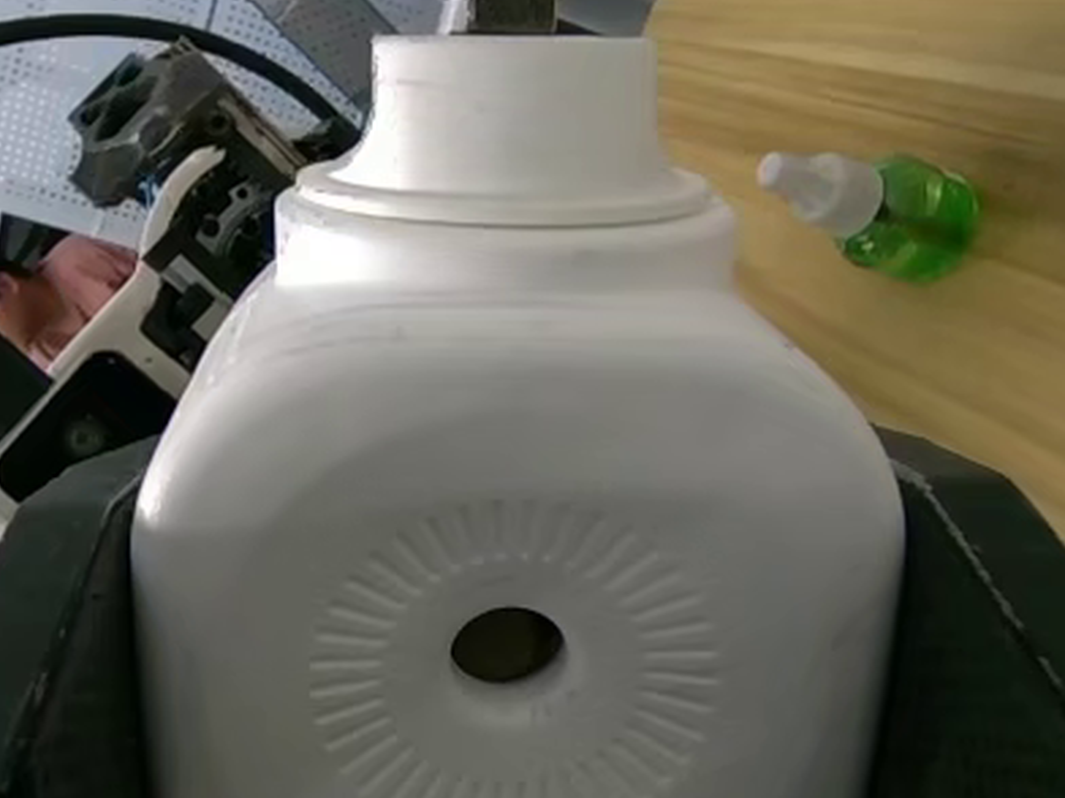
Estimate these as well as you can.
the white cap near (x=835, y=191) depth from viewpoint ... 36.1 cm
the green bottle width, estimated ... 3.7 cm
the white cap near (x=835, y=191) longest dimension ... 4.3 cm
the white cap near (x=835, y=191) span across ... 2.4 cm
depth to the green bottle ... 36.9 cm
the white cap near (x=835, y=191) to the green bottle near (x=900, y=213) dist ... 2.8 cm
